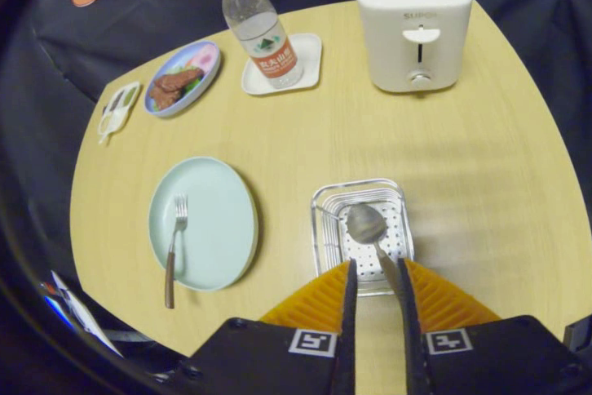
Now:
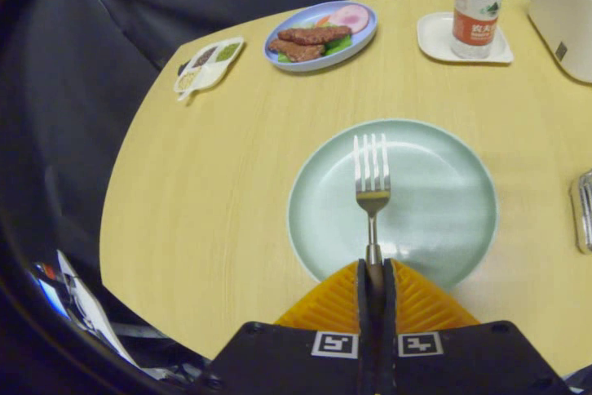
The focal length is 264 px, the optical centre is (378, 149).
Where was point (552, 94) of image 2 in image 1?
[354, 112]
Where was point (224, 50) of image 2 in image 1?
[128, 94]
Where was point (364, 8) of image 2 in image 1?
[215, 47]
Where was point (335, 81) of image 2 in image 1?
[185, 122]
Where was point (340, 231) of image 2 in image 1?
[177, 241]
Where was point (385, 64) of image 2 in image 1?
[216, 102]
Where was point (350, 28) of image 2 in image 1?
[201, 70]
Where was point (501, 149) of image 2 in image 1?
[280, 177]
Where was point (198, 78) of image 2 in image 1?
[111, 122]
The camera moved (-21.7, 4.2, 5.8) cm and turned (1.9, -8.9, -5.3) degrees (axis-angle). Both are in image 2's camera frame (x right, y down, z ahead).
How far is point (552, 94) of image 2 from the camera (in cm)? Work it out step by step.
In image 1: (354, 112)
Lens distortion: too large to triangulate
Depth ≈ 30.3 cm
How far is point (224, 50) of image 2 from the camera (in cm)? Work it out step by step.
In image 1: (128, 94)
Lens distortion: too large to triangulate
Depth ≈ 43.9 cm
